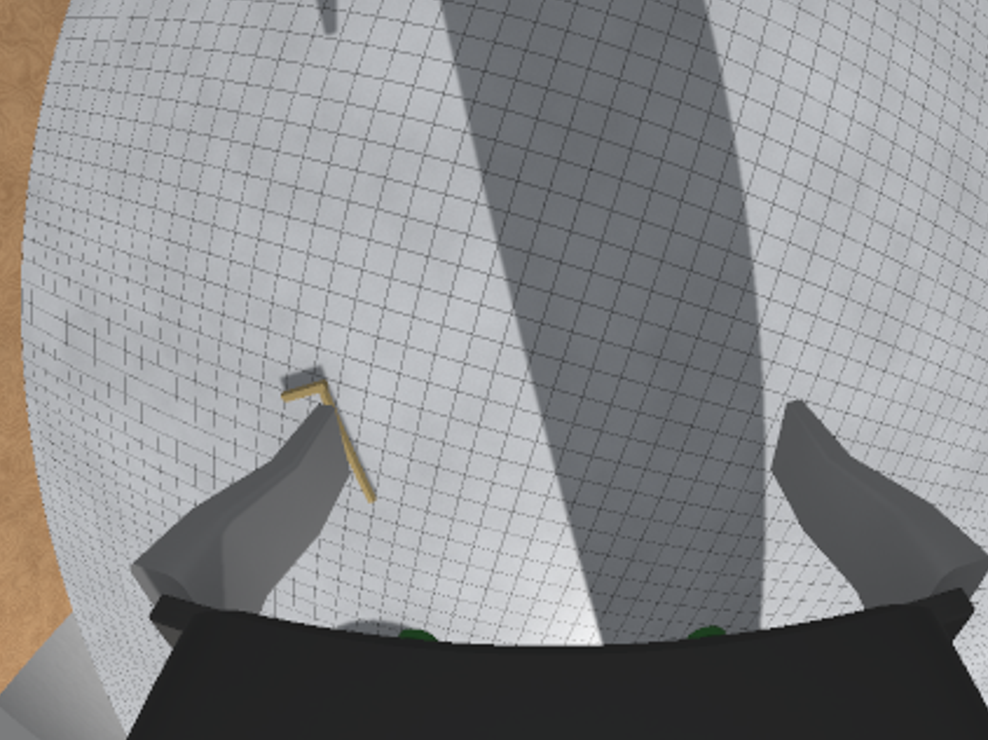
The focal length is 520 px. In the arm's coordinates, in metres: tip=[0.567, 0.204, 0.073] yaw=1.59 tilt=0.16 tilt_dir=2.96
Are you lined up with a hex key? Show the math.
Hex key: at (326, 399)
Spot straight below the gripper: (552, 347)
Offset right in the picture ≈ -0.090 m
Offset up in the picture ≈ -0.020 m
Picture right, in the arm's axes = (cos(yaw), sin(yaw)) = (cos(1.59), sin(1.59)) = (-0.019, 1.000)
Picture up, in the arm's axes = (-sin(yaw), cos(yaw)) = (-1.000, -0.019)
Move = offset right × picture right + offset up × picture up = -0.090 × (-0.019, 1.000) + (-0.020) × (-1.000, -0.019) = (0.022, -0.090) m
Target = tip + move = (0.567, 0.204) + (0.022, -0.090) = (0.589, 0.114) m
Distance to move = √(0.022² + (-0.090)²) = 0.093 m
Lined up (within 0.02 m)? 0.093 ≥ 0.02, so no
